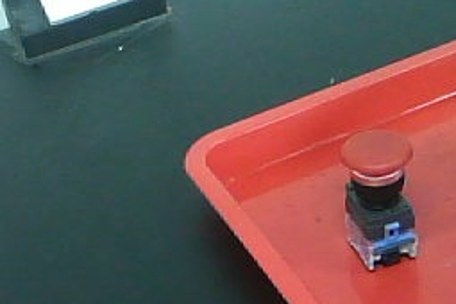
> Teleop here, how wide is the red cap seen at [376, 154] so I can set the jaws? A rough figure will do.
approx. 4 centimeters
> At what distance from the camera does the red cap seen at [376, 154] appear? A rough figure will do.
approx. 48 centimeters
